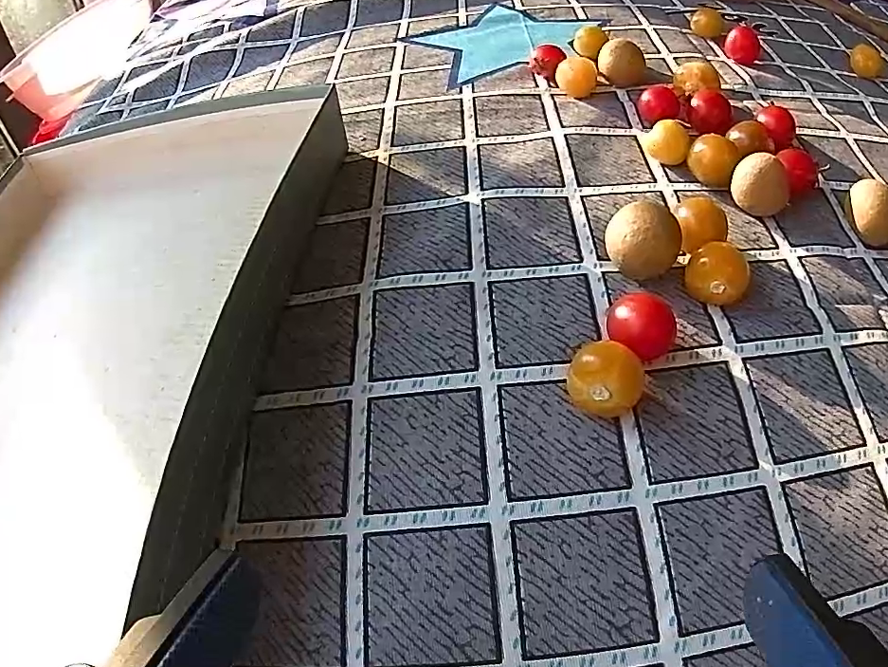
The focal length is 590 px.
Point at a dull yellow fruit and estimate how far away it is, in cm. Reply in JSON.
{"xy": [642, 237], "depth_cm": 18.0}
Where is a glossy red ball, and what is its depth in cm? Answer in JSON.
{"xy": [642, 319], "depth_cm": 16.5}
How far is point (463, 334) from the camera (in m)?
0.19
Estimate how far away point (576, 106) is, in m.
0.26
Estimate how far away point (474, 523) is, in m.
0.15
